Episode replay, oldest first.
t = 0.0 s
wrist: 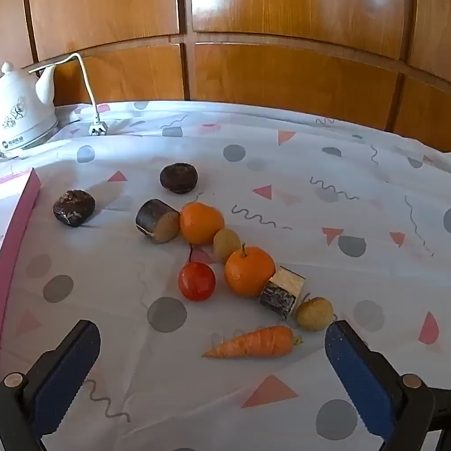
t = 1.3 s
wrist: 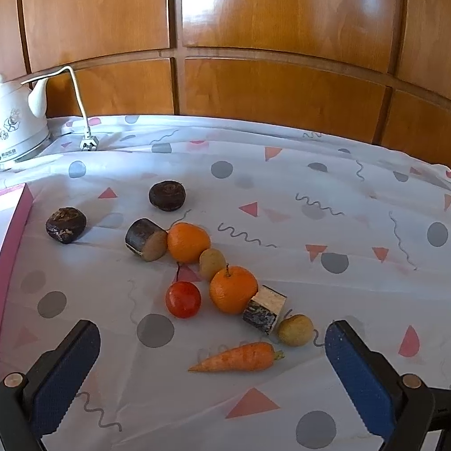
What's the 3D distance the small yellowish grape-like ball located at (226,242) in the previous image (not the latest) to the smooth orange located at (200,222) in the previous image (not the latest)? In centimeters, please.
2.9 centimetres
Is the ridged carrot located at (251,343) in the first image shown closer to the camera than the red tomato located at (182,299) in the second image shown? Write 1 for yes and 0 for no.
1
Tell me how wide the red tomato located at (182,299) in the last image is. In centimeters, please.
2.8 centimetres
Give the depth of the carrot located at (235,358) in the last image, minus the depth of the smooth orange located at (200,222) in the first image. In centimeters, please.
-5.6 centimetres
